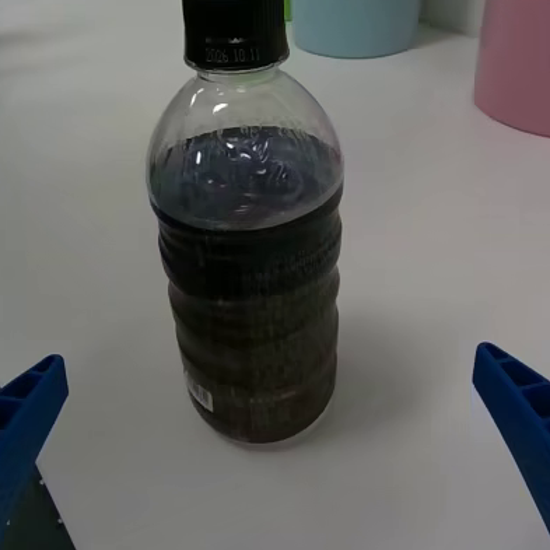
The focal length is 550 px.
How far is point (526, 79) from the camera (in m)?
0.43
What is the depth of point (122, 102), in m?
0.54
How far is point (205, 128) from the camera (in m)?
0.17
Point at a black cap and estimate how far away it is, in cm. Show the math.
Position in the image: (224, 20)
Opposite edges: (186, 24), (283, 19)
Apparent size = sqrt((283 - 186)^2 + (24 - 19)^2) = 97 px
True size ≈ 2.8 cm
Distance = focal length * true size / apparent size = 550 * 2.8 / 97 = 15.9 cm
